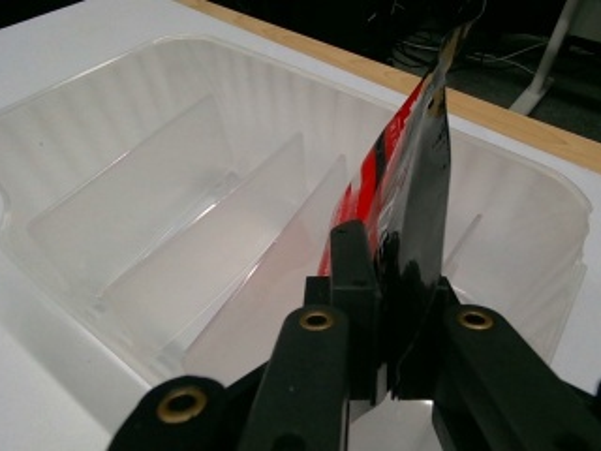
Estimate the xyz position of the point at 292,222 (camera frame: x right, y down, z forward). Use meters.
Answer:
(-0.003, -0.001, 0.184)

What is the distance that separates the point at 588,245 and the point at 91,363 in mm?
294

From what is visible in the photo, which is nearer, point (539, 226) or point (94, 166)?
point (539, 226)

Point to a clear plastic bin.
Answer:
(81, 170)

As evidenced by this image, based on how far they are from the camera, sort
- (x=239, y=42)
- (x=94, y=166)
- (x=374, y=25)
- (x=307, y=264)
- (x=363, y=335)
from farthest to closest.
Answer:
(x=374, y=25), (x=239, y=42), (x=94, y=166), (x=307, y=264), (x=363, y=335)

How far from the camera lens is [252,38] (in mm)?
424

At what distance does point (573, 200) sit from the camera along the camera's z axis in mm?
145

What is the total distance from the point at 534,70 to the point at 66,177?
72.71 inches

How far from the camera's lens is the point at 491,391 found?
0.052 meters

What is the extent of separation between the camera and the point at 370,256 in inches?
3.42

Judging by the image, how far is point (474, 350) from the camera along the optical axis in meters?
0.060

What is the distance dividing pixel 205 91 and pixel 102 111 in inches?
2.36

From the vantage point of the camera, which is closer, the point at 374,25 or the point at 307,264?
the point at 307,264

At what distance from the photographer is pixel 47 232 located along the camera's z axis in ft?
0.632

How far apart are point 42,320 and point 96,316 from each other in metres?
0.075

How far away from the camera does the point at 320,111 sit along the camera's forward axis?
211 mm

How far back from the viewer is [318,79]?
0.202m

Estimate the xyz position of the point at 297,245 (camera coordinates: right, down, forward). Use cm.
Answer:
(-0.1, 0.9, 19.4)
